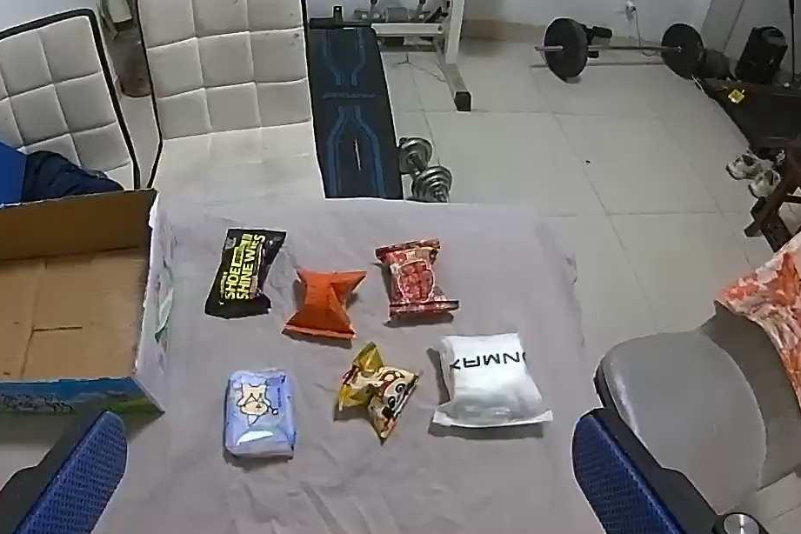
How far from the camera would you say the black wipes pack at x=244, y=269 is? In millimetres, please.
Maybe 678 millimetres.
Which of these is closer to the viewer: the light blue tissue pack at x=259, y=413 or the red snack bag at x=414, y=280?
It looks like the light blue tissue pack is nearer.
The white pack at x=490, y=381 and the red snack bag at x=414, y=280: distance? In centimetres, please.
The distance is about 16.8 centimetres.
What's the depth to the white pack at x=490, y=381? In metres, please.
0.554 metres.
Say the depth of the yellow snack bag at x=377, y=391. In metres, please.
The yellow snack bag at x=377, y=391 sits about 0.559 metres away.
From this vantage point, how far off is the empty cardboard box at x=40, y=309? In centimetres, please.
64.7 centimetres or so.
